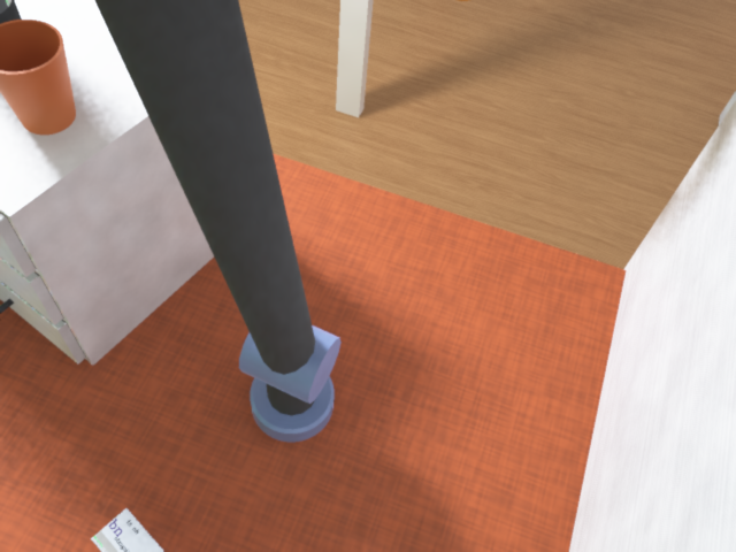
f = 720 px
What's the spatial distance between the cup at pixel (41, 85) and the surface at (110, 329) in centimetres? 33.9
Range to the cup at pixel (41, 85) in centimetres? 65.1
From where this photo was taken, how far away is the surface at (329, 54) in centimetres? 258.6
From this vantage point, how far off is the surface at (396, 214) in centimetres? 106.8
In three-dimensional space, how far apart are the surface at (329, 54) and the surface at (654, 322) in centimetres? 202.9
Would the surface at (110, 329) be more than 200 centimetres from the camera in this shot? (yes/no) No.
